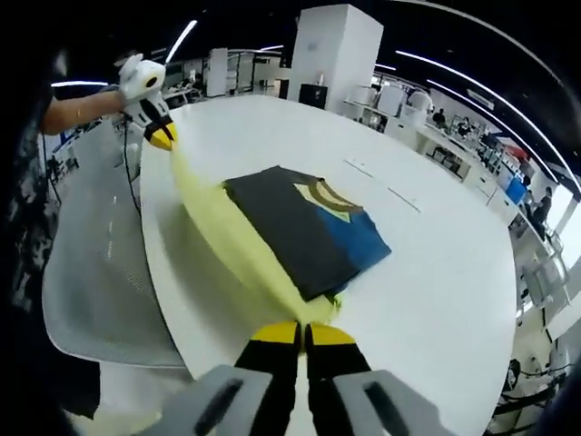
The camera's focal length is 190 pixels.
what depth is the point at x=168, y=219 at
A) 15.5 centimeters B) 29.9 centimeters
B)

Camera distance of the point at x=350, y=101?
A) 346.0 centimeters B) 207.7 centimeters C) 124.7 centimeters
B)

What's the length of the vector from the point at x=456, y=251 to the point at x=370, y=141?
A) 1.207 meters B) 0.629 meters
B)

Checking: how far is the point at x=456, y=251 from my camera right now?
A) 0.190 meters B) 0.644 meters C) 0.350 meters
C)

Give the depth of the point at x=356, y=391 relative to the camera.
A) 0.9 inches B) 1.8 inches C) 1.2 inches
B)

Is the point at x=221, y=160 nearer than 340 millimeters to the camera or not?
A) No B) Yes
A)

